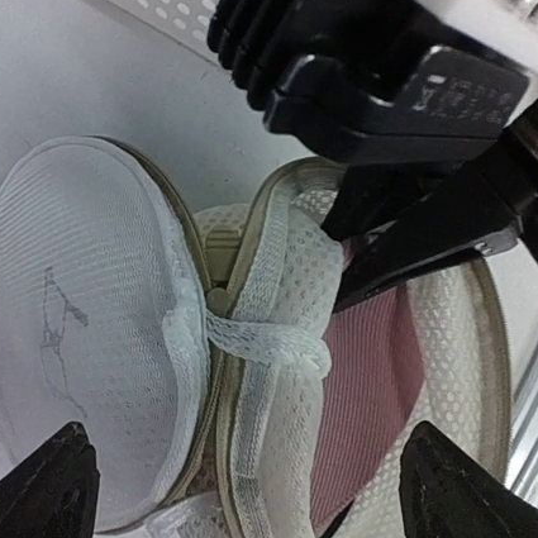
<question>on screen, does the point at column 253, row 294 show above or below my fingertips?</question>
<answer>The point at column 253, row 294 appears above the fingertips in the shot.</answer>
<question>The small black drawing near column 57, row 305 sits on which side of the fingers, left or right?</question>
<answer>It's left for the small black drawing near column 57, row 305.</answer>
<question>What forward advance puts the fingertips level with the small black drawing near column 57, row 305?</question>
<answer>Around 5.9 cm forward.</answer>
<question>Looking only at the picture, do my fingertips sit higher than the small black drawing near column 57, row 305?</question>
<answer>No.</answer>
